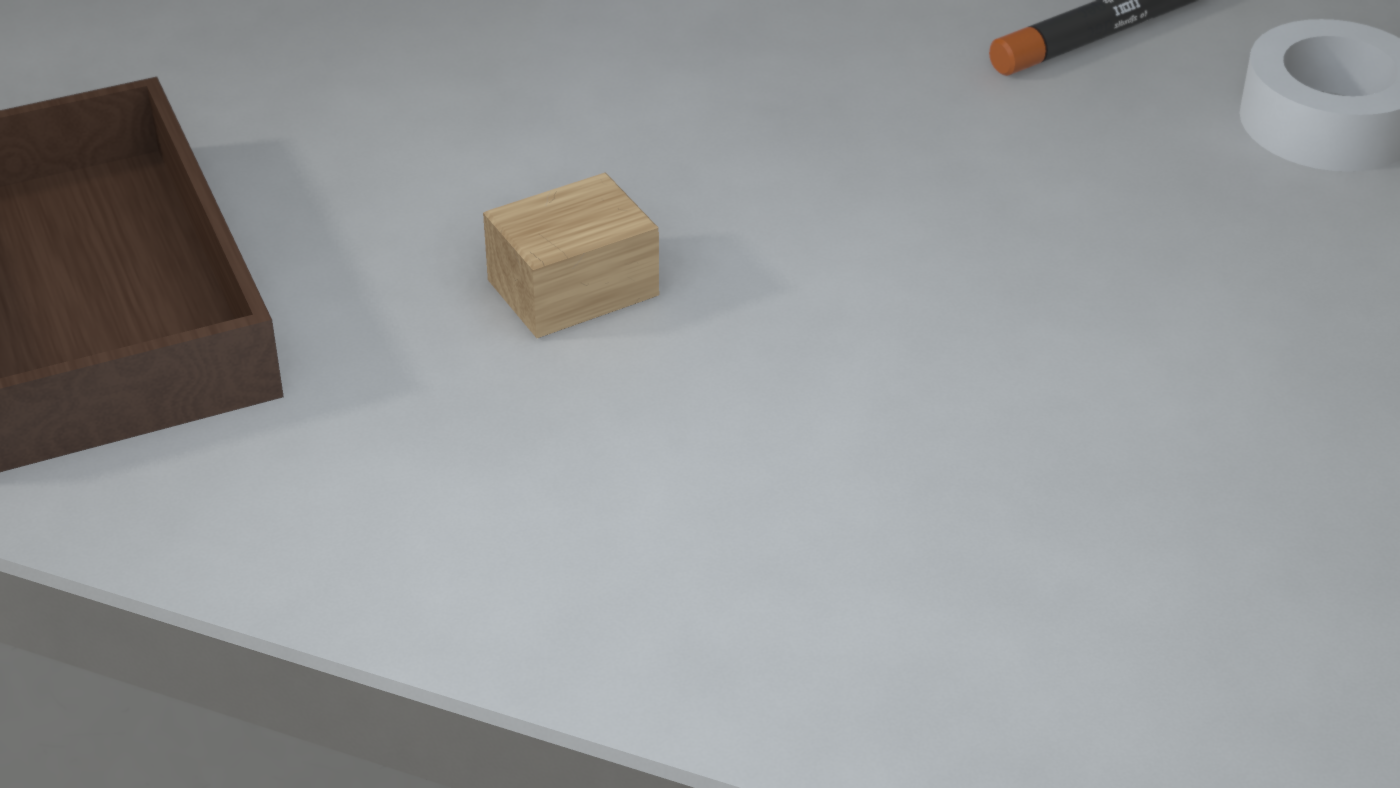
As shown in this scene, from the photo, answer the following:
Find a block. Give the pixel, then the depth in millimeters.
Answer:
(571, 254), 571 millimeters

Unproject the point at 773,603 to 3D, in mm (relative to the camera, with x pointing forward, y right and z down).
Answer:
(511, 17, 47)

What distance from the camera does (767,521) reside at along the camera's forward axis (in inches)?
20.92

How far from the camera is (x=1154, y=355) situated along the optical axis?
579 millimetres

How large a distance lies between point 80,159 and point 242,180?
45 mm

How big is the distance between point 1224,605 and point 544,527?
156 millimetres

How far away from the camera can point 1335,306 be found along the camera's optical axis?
59.4 centimetres

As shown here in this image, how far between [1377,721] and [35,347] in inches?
13.18

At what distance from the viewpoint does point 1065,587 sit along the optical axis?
515 millimetres

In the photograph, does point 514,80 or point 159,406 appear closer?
point 159,406

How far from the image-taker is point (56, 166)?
0.631 meters

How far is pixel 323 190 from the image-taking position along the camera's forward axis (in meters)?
0.632

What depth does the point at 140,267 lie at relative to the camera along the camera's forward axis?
1.968 ft

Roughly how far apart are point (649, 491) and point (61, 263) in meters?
0.178

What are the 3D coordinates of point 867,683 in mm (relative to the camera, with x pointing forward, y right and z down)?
(493, 36, 63)

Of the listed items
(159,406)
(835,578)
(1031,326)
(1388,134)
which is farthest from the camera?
(1388,134)

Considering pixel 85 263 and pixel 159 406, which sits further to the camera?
pixel 85 263

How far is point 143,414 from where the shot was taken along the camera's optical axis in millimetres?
550
